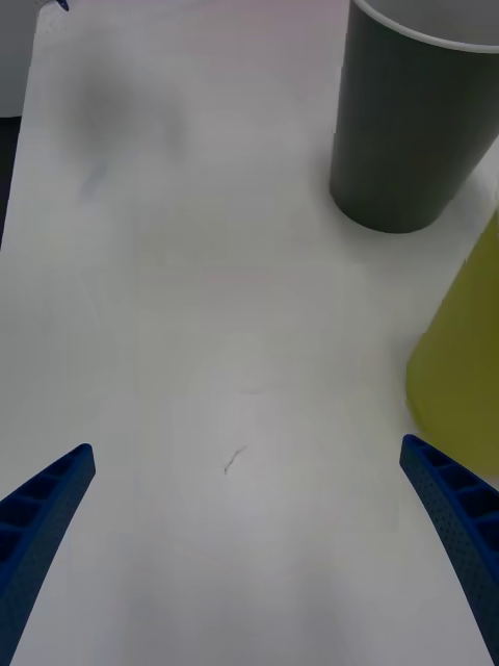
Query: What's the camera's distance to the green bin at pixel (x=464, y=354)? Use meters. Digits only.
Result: 0.292
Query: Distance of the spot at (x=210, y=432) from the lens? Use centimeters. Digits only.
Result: 38.1
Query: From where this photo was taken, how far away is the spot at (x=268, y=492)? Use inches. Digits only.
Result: 14.1
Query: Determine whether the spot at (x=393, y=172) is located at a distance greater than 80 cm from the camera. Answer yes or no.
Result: No
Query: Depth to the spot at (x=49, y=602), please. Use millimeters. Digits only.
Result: 312
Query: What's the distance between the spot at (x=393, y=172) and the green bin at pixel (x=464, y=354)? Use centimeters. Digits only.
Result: 24.1
